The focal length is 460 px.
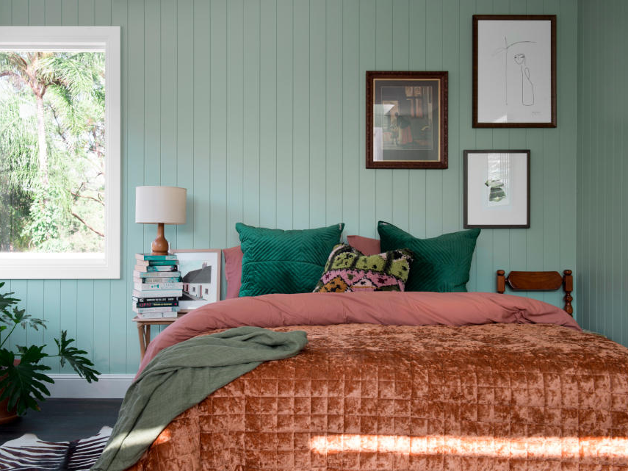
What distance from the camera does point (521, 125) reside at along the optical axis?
3.21 meters

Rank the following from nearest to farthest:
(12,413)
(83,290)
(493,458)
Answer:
(493,458), (12,413), (83,290)

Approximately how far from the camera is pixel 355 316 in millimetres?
2035

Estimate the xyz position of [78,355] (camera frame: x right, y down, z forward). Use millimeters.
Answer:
(-1614, 819, 3123)

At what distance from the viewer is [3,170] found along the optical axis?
3189mm

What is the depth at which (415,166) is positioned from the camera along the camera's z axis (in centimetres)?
318

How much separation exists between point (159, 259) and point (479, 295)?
183 cm

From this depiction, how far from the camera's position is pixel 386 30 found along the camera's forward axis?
3.17m

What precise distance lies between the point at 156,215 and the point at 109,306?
82cm

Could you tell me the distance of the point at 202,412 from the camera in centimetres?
133

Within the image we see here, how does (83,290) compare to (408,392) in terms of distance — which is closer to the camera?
(408,392)

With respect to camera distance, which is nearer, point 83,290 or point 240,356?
point 240,356

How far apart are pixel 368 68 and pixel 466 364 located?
7.62 ft

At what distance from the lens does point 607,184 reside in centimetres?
289

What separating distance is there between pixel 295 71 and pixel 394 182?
1019mm

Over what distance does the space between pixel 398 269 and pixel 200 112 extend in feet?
5.64

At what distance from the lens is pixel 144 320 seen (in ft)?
8.87

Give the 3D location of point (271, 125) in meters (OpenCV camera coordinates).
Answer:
(-0.29, -0.75, 3.16)

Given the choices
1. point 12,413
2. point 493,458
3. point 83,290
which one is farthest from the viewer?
point 83,290

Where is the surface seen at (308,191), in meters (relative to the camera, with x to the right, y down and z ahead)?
(-0.04, -0.30, 3.17)

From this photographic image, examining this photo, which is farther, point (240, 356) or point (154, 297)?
point (154, 297)

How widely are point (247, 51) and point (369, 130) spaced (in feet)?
3.26

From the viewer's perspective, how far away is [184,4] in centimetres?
313
